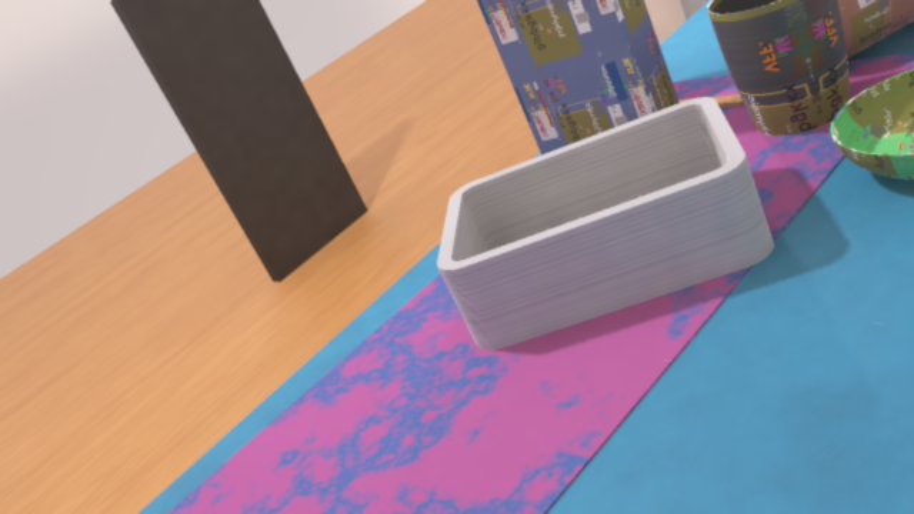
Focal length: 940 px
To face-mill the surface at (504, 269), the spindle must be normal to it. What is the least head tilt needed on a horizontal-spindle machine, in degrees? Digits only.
0

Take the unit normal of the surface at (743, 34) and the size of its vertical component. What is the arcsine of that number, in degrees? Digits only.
1

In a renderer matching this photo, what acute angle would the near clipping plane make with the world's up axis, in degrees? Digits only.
23

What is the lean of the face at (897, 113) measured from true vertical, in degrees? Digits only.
46

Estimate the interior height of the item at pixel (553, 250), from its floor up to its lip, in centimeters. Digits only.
5

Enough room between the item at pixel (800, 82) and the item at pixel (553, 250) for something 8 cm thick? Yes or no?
No

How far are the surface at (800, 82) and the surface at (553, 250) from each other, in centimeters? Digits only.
20

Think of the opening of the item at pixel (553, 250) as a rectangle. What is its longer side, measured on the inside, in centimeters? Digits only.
15

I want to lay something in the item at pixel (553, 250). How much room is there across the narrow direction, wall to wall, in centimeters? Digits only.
10

